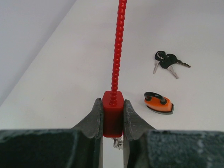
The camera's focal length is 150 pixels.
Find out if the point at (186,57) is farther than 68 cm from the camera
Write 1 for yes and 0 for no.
0
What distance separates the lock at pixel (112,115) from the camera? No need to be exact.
12 cm from the camera.
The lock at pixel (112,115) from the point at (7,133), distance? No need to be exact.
I get 9 cm.
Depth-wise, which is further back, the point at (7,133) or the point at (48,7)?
The point at (48,7) sits farther back.
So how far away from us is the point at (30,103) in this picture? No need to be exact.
Depth: 46 cm.
